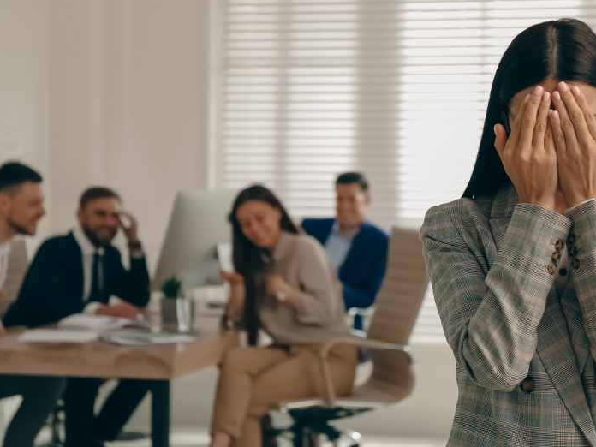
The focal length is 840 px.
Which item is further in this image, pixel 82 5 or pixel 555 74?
pixel 82 5

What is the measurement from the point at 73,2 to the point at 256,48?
115cm

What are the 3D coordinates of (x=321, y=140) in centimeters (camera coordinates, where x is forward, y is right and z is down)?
(519, 15, -51)

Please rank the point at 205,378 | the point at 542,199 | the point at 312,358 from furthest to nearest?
the point at 205,378 → the point at 312,358 → the point at 542,199

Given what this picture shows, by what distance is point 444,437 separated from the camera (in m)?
4.91

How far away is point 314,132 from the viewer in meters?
5.20

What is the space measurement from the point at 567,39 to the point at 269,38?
4.31 m

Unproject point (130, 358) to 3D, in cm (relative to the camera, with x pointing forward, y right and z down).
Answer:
(273, -55, 44)

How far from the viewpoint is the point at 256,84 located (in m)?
5.22

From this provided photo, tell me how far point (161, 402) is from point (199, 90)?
2.72m

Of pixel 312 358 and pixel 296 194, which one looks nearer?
pixel 312 358

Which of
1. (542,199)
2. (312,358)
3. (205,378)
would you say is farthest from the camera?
(205,378)

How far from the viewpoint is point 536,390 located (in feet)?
3.29

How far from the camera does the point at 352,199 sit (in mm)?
4468

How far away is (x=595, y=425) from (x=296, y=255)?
8.57 feet

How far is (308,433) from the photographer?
420cm

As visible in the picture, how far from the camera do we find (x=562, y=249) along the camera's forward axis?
1.01 m

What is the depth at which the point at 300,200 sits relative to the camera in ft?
17.1

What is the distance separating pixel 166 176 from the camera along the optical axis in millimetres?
5147

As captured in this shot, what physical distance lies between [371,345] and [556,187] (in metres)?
2.24

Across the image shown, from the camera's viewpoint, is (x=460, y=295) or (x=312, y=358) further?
(x=312, y=358)

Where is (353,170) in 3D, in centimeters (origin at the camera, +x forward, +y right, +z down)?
(511, 34, -32)

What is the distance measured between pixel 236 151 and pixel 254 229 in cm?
181
